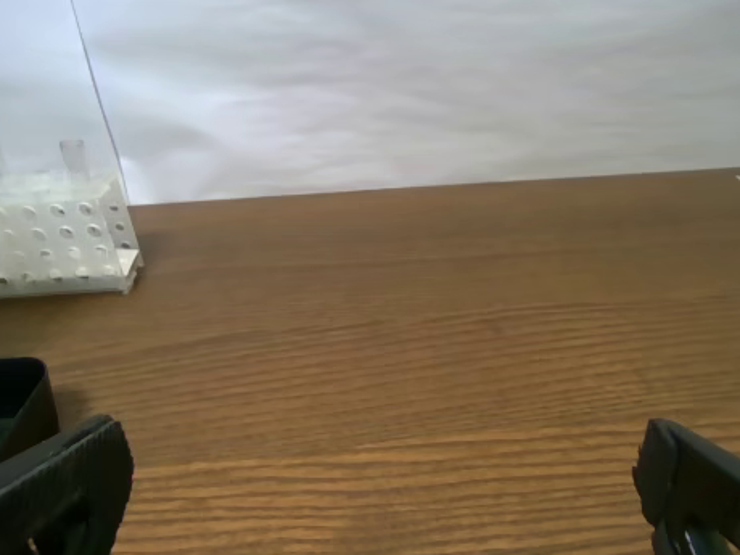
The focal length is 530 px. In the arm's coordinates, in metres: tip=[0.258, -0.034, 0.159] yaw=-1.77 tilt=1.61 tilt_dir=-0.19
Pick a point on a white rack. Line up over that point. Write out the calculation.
White rack: pixel (13, 237)
Going straight down, the gripper lands: below the picture
Gap right in the picture: about -0.324 m
Gap up in the picture: about 0.289 m
Picture right, in the arm's axes = (cos(yaw), sin(yaw)) = (cos(-1.77), sin(-1.77)) = (-0.198, -0.980)
Picture up, in the arm's axes = (-sin(yaw), cos(yaw)) = (0.980, -0.198)
Move = gap right * picture right + gap up * picture up = -0.324 * (-0.198, -0.980) + 0.289 * (0.980, -0.198) = (0.347, 0.260) m
New position = tip + move = (0.258, -0.034) + (0.347, 0.260) = (0.605, 0.226) m
Distance to move = sqrt(0.347^2 + 0.260^2) = 0.434 m
Lined up before moving (within 0.02 m)? 0.434 >= 0.02, so no
